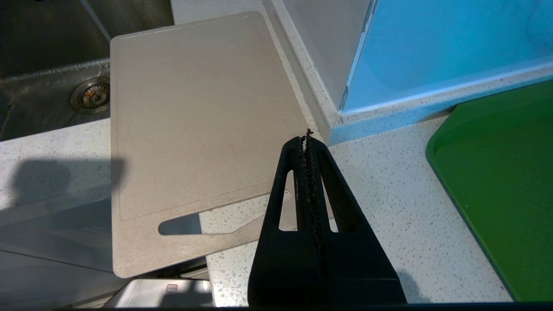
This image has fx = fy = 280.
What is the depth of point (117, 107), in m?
0.377
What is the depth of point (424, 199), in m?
0.320
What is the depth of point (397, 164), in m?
0.342
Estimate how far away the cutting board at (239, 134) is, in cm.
35.2
